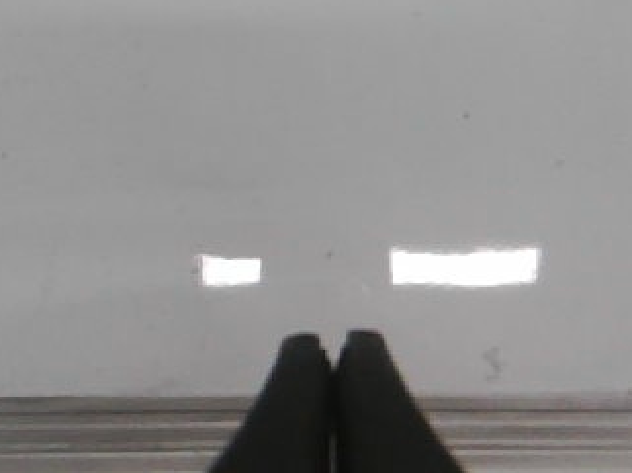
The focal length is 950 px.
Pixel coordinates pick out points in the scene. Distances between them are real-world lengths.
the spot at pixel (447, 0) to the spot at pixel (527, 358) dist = 0.063 m
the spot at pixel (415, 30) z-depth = 0.163 m
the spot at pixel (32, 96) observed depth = 0.164 m
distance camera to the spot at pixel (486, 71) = 0.163 m
